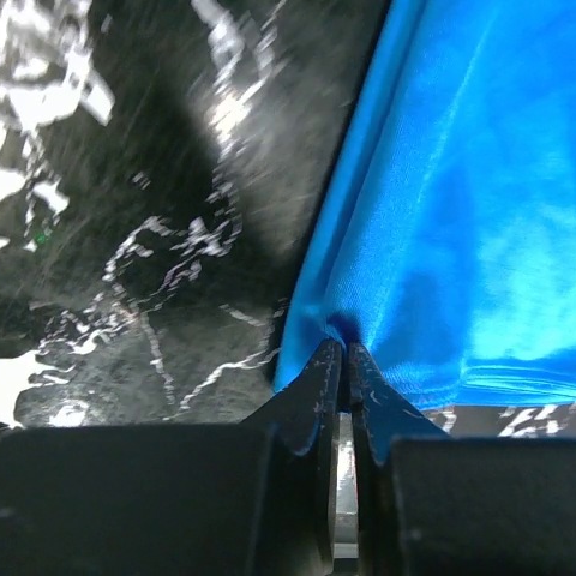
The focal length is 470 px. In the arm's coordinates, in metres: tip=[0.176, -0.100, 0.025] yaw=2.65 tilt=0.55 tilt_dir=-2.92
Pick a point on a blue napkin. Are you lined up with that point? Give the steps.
Blue napkin: pixel (526, 228)
Where the gripper would land: (331, 331)
Offset right in the picture ≈ 0.085 m
Offset up in the picture ≈ 0.022 m
Picture right, in the arm's axes = (cos(yaw), sin(yaw)) = (cos(2.65), sin(2.65)) = (-0.882, 0.472)
Picture up, in the arm's axes = (-sin(yaw), cos(yaw)) = (-0.472, -0.882)
Move = offset right × picture right + offset up × picture up = 0.085 × (-0.882, 0.472) + 0.022 × (-0.472, -0.882) = (-0.085, 0.021) m
New position = tip + move = (0.176, -0.100) + (-0.085, 0.021) = (0.091, -0.079) m
Length of the move = √((-0.085)² + 0.021²) = 0.088 m
Lined up (within 0.02 m)? 0.088 ≥ 0.02, so no
